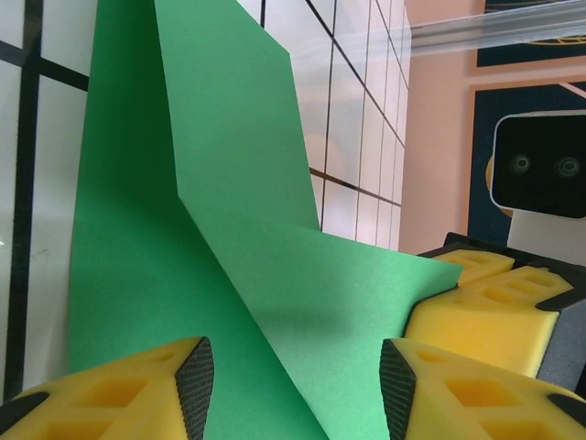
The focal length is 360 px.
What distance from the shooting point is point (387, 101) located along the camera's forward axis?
46.4 cm

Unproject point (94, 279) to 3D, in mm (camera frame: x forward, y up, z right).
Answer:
(100, -16, -55)

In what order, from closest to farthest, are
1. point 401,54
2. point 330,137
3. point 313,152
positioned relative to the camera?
point 313,152 → point 330,137 → point 401,54

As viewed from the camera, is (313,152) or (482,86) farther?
(482,86)

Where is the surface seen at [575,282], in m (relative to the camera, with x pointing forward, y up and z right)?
(0.123, -0.021, 0.098)

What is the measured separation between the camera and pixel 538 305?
10.6cm

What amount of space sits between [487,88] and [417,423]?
71.6 centimetres

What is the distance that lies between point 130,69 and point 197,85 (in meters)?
0.030

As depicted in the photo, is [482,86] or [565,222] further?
[482,86]

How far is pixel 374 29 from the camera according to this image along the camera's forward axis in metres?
0.373

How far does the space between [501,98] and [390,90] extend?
0.964 feet

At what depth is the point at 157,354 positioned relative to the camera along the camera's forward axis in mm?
81

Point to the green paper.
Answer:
(229,275)

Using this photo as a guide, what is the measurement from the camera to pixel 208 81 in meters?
0.137

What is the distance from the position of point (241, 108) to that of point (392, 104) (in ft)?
1.271

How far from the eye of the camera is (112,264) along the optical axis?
10.5 centimetres

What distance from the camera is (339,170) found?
0.970 feet

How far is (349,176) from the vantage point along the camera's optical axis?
32.2 centimetres
